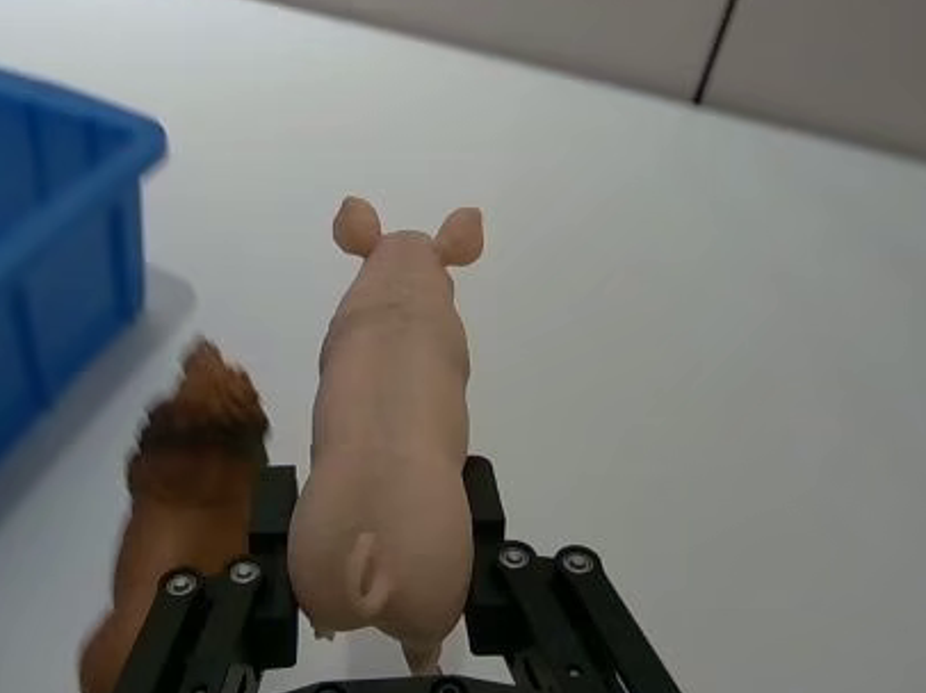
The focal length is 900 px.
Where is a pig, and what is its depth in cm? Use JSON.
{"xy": [379, 523], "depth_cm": 14.4}
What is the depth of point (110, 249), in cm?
29.1
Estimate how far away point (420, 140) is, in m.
0.441
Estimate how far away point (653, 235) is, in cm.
39.4
